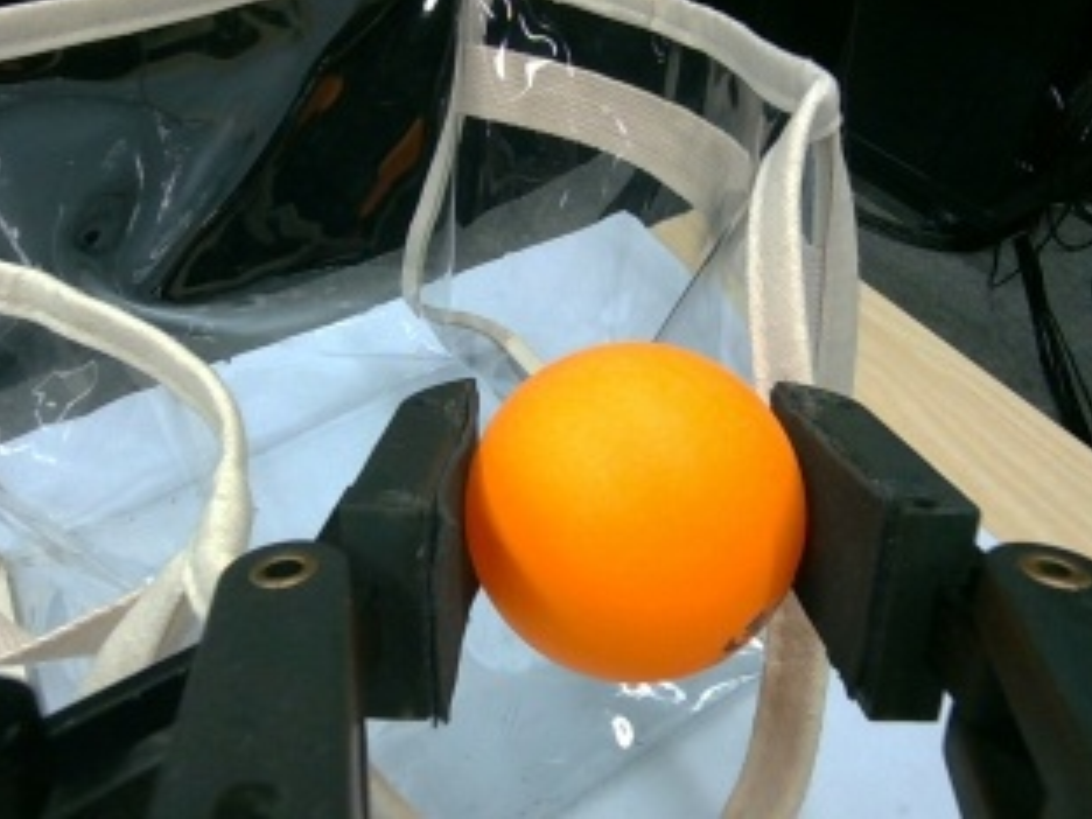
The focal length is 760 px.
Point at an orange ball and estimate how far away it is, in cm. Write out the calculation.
Position in the image: (631, 488)
Edges: (635, 344), (635, 680)
Size in pixels = 680 - 344 = 336 px
Physical size: about 3.8 cm
Distance from the camera = focal length * physical size / size in pixels = 760 * 3.8 / 336 = 8.6 cm
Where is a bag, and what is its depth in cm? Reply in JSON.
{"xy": [222, 208], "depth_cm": 26.0}
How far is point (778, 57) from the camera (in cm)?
16.3
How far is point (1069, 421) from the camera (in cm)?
115.6
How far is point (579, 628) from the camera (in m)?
0.08
